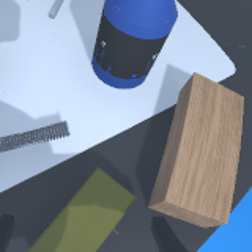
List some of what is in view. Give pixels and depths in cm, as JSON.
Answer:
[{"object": "bottle", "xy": [136, 22], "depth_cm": 15.8}, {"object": "bolt", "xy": [3, 144], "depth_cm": 16.1}, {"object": "block", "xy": [82, 225], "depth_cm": 15.0}]

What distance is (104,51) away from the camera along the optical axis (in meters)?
0.19

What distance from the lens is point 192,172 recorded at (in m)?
0.17

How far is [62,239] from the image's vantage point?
0.14m

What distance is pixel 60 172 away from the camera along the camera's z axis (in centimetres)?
18.3

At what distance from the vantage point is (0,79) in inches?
7.89

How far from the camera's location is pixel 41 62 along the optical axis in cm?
21.7
